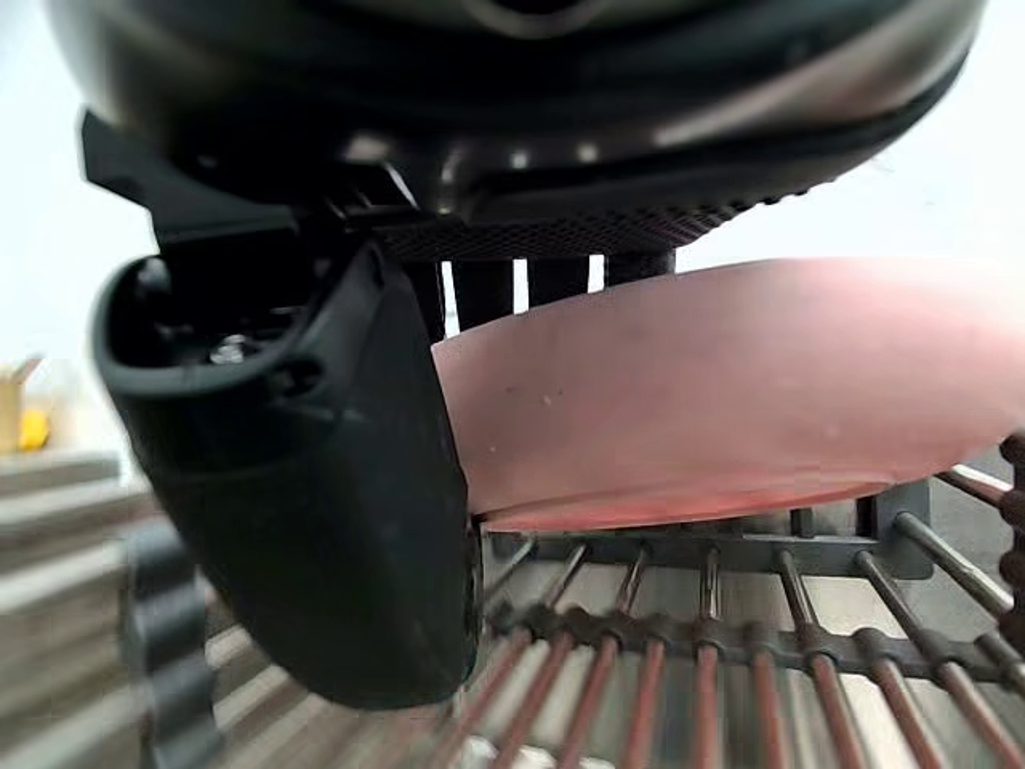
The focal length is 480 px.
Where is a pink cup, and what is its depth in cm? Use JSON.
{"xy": [721, 385], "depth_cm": 9.1}
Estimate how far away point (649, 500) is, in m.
0.098
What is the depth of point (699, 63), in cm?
4.3
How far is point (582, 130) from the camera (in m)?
0.047
